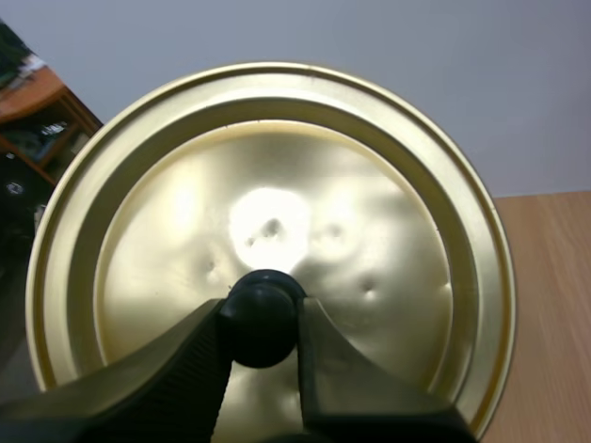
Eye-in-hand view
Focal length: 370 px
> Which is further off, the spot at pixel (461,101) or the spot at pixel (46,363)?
the spot at pixel (461,101)
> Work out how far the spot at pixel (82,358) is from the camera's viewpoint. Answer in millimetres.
147 mm
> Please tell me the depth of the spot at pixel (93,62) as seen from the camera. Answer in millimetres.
412 mm
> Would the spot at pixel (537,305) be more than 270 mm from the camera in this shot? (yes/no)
yes
